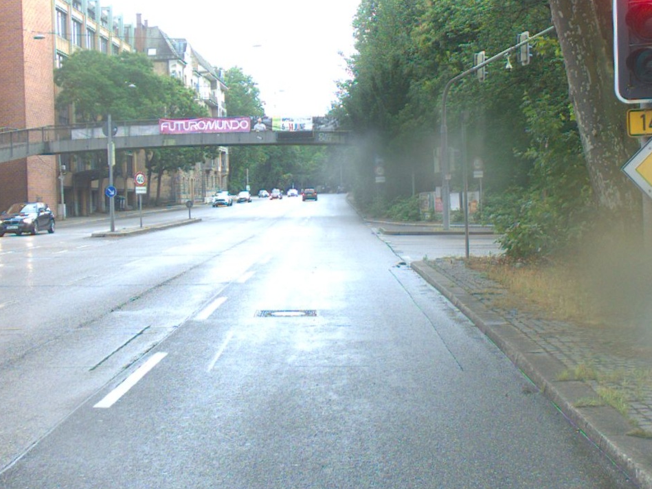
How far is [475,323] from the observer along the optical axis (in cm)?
1285

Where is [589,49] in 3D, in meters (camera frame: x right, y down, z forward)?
(5.33, -3.77, 22.26)

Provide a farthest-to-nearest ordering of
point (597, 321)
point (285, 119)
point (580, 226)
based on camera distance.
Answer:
1. point (285, 119)
2. point (580, 226)
3. point (597, 321)

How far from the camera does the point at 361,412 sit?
26.0 feet

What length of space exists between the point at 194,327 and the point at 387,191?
1950 inches

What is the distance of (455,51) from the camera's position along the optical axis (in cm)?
6750

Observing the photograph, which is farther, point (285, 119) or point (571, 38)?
point (285, 119)

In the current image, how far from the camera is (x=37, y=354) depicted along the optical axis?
10957mm

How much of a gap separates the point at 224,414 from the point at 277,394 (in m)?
0.78

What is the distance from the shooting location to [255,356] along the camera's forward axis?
10.7 m

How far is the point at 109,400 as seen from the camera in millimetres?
8551

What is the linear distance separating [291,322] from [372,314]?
157 cm

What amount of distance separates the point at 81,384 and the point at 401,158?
53.4 metres

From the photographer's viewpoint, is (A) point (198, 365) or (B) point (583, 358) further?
(A) point (198, 365)

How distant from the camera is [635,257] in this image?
21.2 meters

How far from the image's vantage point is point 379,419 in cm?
776

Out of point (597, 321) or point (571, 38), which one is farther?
point (571, 38)

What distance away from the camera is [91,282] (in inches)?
802

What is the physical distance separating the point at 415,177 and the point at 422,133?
2342 mm

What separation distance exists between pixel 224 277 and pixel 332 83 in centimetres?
5342

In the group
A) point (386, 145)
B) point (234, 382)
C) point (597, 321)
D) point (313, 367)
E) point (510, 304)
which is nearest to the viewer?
point (234, 382)

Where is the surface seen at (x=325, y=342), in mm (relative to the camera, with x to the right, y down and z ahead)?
(-3, 973, 11618)

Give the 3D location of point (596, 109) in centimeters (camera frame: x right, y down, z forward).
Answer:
(545, -259, 2223)
